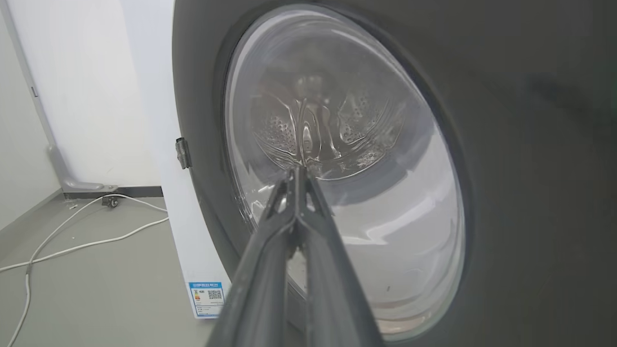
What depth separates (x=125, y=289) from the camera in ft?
2.415

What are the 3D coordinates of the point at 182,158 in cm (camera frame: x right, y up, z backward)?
(-19.2, 2.3, -41.4)

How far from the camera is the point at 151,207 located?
108.0 centimetres

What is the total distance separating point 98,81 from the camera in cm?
91.2

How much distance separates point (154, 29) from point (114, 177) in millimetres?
956

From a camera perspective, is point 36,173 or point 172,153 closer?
point 172,153

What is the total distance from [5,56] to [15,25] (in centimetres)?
11.7

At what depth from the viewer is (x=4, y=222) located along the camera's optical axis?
0.831 m

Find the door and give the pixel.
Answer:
(535,217)

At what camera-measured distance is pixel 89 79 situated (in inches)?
35.69

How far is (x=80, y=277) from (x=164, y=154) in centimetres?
63.0

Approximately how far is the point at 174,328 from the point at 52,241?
24.82 inches

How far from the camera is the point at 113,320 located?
65.7 cm

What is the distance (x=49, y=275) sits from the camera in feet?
2.550

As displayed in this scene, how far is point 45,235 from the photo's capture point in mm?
921

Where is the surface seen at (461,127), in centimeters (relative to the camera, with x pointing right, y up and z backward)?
(5.6, 1.7, -10.2)

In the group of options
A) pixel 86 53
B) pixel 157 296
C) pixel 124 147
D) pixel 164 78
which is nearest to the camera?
pixel 164 78

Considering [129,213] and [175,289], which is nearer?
[175,289]
